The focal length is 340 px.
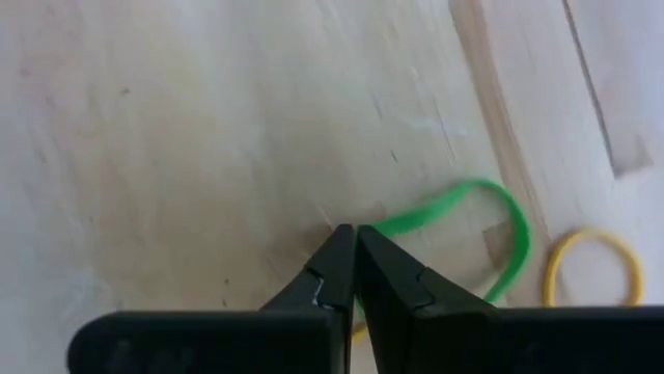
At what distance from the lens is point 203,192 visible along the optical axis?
105 mm

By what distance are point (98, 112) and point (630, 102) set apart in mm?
185

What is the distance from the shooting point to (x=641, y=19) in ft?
0.413

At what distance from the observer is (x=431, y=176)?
0.115 meters

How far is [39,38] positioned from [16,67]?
0.035ft

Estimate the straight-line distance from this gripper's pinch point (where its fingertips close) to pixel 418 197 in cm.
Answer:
2.4

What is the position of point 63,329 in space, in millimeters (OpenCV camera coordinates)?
(-80, 43, 100)

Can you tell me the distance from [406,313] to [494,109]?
0.086 m

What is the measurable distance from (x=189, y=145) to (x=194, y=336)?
3.25 inches

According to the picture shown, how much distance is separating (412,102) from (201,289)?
0.092 meters

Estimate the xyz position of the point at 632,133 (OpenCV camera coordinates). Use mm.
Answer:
(113, -19, 125)

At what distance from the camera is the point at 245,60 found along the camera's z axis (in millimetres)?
108

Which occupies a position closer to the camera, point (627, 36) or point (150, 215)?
point (150, 215)

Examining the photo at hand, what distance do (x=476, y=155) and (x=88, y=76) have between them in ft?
0.418

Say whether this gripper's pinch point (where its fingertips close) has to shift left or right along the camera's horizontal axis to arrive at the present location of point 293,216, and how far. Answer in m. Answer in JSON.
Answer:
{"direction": "left", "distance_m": 0.023}

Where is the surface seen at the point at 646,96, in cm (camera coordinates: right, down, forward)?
(11.9, -3.4, 12.6)

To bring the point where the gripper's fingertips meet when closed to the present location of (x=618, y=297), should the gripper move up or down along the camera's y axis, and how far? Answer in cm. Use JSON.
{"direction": "down", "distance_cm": 2.3}

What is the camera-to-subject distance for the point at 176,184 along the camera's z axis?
0.343 feet

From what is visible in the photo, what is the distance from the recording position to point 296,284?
0.216 feet

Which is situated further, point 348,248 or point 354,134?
point 354,134

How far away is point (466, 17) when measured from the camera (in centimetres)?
11.7

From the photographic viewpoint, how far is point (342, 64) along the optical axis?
11.1 centimetres

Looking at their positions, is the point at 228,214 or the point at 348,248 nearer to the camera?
the point at 348,248

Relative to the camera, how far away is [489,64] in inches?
4.65

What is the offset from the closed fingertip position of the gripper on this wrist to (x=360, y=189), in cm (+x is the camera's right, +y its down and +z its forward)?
(-0.1, -1.7, 0.3)
